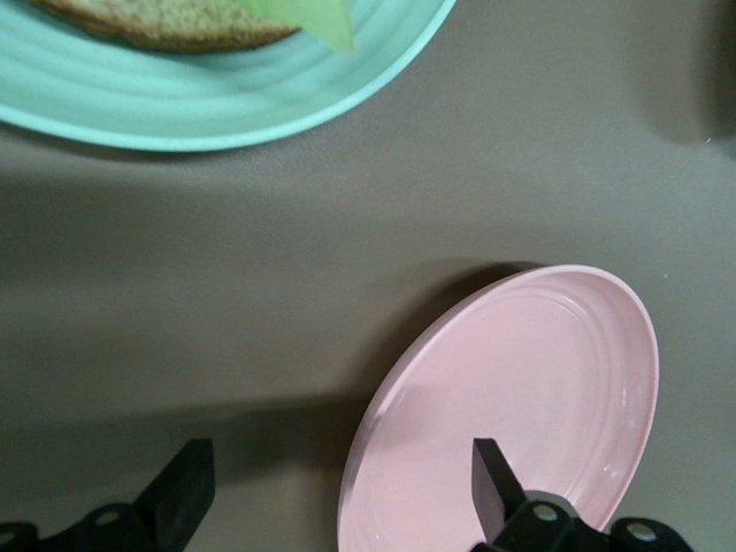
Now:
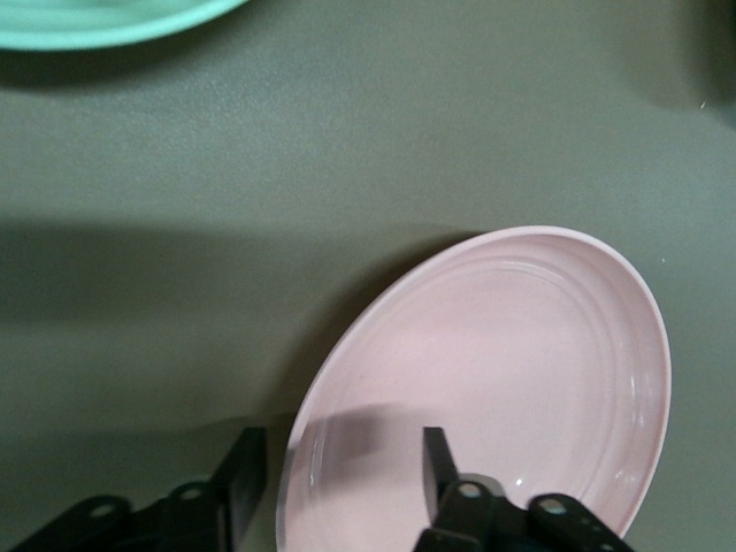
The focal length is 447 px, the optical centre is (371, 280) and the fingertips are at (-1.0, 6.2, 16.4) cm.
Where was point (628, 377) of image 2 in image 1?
[621, 388]
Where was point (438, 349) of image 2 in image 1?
[477, 363]
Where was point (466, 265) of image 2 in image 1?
[503, 297]
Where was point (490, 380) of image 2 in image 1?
[512, 389]
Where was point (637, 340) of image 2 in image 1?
[633, 359]
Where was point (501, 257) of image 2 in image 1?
[535, 288]
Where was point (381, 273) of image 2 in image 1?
[431, 296]
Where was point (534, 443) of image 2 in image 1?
[539, 441]
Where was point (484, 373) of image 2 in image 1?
[509, 383]
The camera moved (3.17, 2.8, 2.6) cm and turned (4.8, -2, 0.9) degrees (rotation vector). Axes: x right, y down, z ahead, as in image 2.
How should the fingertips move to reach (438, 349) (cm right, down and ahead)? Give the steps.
In image 1: (477, 363)
Lens distortion: small
Corrected for the turn = (477, 363) rotated by (-4.8, 2, -0.9) degrees = (497, 402)
Parallax in x = 497 − 438 = 59 px
Pixels from centre = 497 − 371 = 126 px
Depth = (focal length × move right − pixels from centre × move ahead) ÷ parallax = (447 × 3.17 − 126 × 2.6) ÷ 59 = (1416.99 − 327.6) ÷ 59 = 1089.39 ÷ 59 = 18.5 cm
Right of the camera = (x − centre x) × depth ÷ focal length = (438 − 371) × 18.5 ÷ 447 = 2.8 cm
Down from the camera = (y − centre y) × depth ÷ focal length = (349 − 280) × 18.5 ÷ 447 = 2.9 cm
From the fingertips = (right, down, depth) − fingertips = (2.8, 2.9, 18.5) − (-1.0, 6.2, 16.4) = (3.8, -3.3, 2.1) cm
If I closed now, would that point be between the fingertips? no
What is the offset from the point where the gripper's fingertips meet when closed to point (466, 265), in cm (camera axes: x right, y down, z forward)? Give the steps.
In image 1: (503, 297)
Lens distortion: small
Corrected for the turn = (503, 297) rotated by (-4.8, 2, -0.9) degrees = (522, 333)
Parallax in y = 333 − 265 = 68 px
Pixels from centre = 333 − 280 = 53 px
Depth = (focal length × move down − pixels from centre × move ahead) ÷ parallax = (447 × 2.8 − 53 × 2.6) ÷ 68 = (1251.6 − 137.8) ÷ 68 = 1113.8 ÷ 68 = 16.4 cm
Right of the camera = (x − centre x) × depth ÷ focal length = (466 − 371) × 16.4 ÷ 447 = 3.5 cm
Down from the camera = (y − centre y) × depth ÷ focal length = (265 − 280) × 16.4 ÷ 447 = -0.6 cm
From the fingertips = (right, down, depth) − fingertips = (3.5, -0.6, 16.4) − (-1.0, 6.2, 16.4) = (4.5, -6.8, 0.0) cm
If I closed now, would that point be between the fingertips? no
